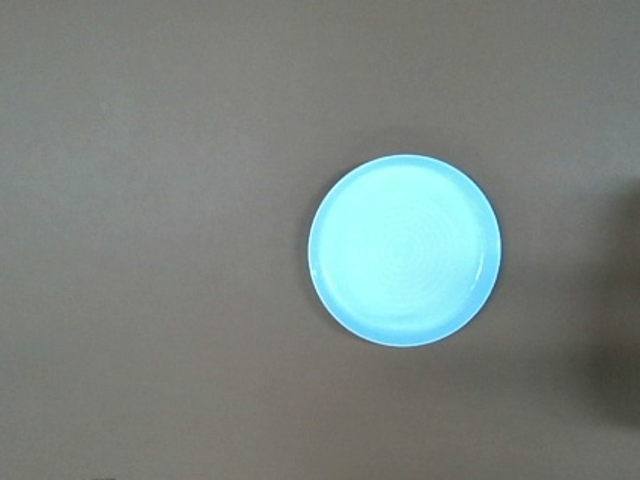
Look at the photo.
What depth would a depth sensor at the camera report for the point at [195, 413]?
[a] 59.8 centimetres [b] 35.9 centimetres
[a]
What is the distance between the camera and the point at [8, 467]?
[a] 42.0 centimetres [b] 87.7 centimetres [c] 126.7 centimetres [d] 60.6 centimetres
[d]
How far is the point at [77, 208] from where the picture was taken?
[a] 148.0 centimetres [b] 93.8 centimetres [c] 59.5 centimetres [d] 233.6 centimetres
[c]
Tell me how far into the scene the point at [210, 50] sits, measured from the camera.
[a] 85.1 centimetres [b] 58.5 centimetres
[b]
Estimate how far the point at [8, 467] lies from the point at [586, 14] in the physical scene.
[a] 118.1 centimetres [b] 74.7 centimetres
[b]
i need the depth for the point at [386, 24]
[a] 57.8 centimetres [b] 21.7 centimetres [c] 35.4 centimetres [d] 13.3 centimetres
[a]
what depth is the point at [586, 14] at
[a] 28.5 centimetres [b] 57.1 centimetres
[b]
